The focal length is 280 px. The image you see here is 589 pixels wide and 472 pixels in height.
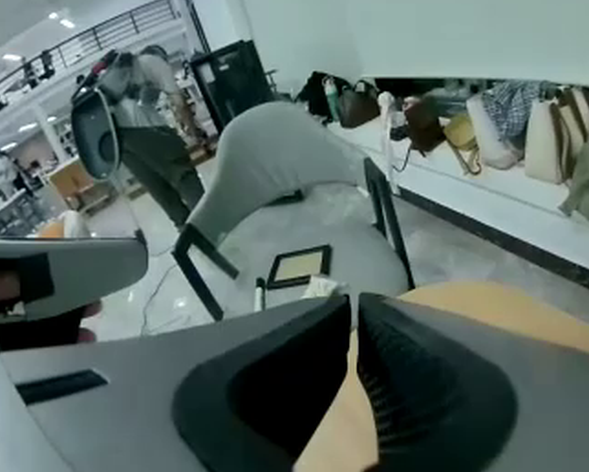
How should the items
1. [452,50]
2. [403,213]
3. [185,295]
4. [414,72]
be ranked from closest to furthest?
1. [452,50]
2. [414,72]
3. [403,213]
4. [185,295]

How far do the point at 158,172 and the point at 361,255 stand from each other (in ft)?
4.56

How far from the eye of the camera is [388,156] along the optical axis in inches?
48.56

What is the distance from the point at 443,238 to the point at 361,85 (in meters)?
0.99

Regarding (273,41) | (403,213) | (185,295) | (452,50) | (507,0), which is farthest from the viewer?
(273,41)

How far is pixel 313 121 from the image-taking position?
2.381ft

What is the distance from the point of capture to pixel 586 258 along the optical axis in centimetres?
59.9

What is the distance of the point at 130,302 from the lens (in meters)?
1.72

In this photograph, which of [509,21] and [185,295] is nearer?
[509,21]

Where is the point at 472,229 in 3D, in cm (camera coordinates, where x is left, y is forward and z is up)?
(-74.7, 104.2, -0.7)

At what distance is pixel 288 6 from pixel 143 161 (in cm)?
147.4

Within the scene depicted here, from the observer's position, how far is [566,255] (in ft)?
2.19

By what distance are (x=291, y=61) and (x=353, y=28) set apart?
1.00 metres

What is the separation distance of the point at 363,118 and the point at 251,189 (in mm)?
965

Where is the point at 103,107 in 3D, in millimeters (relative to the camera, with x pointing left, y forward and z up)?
(1000, 1224, 575)

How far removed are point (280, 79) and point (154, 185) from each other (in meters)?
1.60

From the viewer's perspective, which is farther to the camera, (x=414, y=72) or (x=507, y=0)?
(x=414, y=72)

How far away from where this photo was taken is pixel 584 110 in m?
0.47

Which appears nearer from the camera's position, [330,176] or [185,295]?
[330,176]

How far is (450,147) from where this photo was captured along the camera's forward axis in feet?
3.01

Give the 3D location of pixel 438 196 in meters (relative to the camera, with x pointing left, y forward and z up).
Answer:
(-0.630, 1.117, 0.152)

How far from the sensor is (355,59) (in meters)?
1.34

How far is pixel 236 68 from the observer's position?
4.518ft
